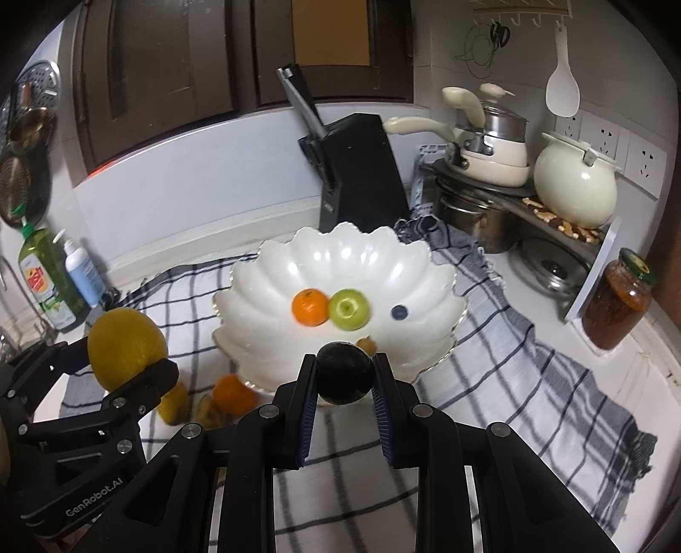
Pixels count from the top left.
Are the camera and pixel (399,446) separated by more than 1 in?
yes

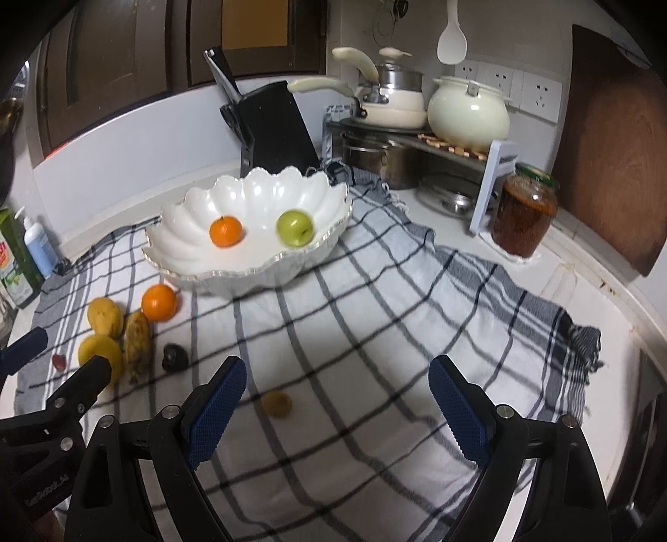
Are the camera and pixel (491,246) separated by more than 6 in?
yes

